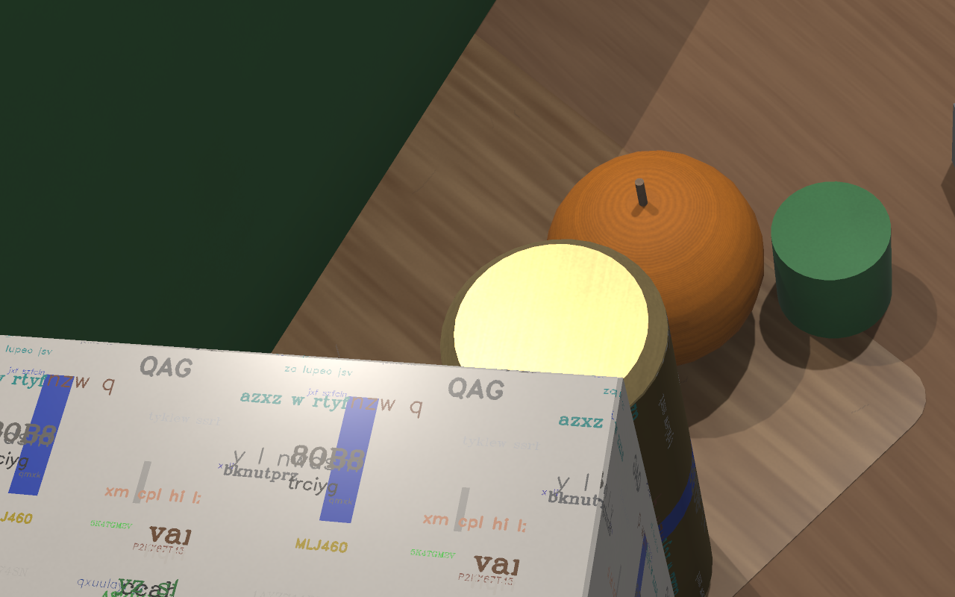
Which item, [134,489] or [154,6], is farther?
[154,6]

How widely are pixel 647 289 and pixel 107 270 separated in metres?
0.155

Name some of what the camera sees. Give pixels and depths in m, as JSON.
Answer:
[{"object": "cylinder", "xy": [833, 259], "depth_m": 0.596}]

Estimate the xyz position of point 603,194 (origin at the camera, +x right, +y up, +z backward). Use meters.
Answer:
(0.036, 0.029, -0.591)

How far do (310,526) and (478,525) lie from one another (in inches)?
1.21

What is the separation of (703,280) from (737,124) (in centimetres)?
10.1

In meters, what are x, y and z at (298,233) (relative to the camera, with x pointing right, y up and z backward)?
(-0.055, 0.020, -0.642)

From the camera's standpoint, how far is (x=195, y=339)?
0.607m

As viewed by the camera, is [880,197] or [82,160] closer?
[82,160]

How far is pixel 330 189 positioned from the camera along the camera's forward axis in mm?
651

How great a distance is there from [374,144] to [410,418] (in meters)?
0.292

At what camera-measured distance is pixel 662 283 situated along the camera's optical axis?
0.580 metres

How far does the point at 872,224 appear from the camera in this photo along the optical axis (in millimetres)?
600

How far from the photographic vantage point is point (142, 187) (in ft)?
1.828

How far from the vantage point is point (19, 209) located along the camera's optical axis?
1.679 feet

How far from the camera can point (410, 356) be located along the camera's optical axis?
64.2cm

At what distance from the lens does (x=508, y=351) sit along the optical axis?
0.478m
